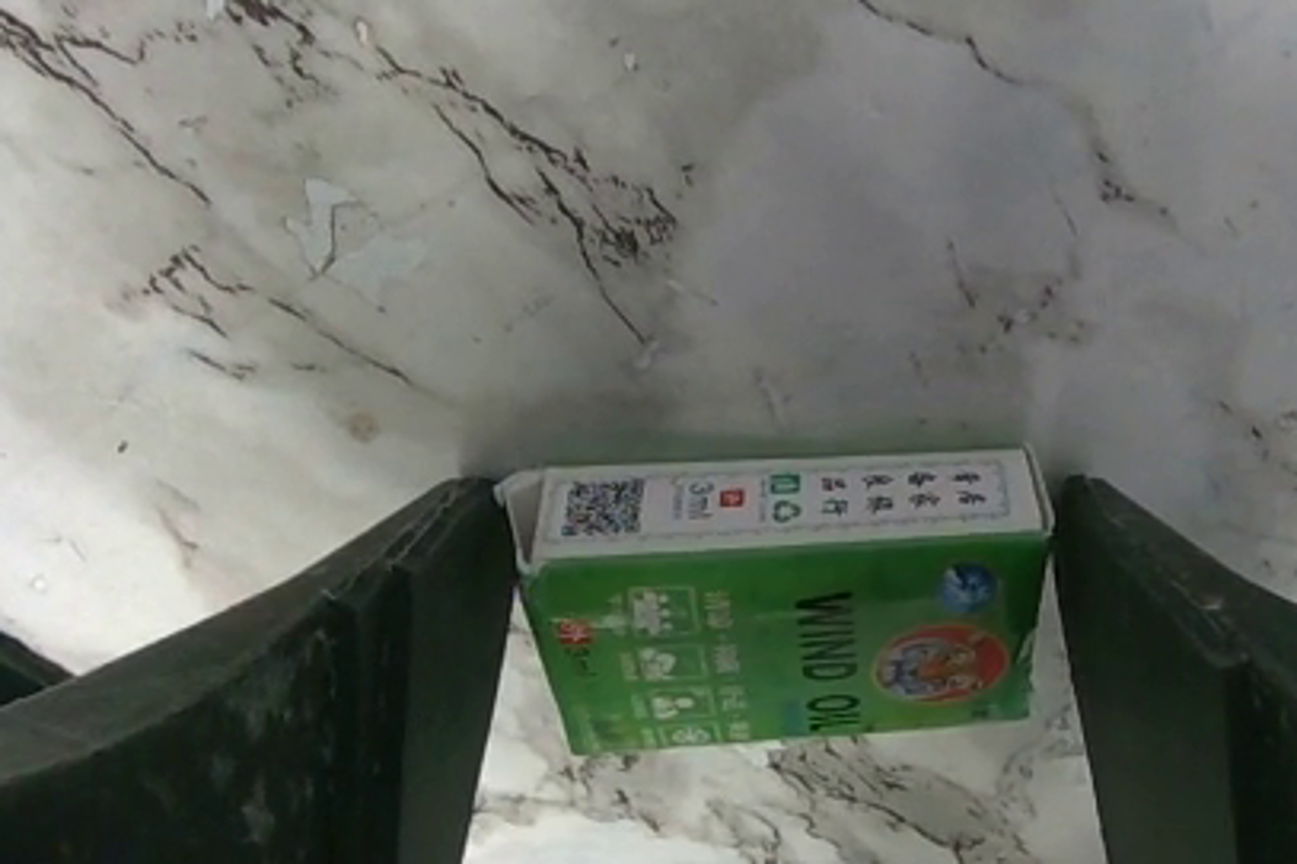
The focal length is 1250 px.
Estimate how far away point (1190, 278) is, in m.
0.130
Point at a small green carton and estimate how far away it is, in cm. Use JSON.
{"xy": [756, 600], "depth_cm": 13.2}
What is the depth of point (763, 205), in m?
0.125
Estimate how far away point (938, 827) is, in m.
0.197
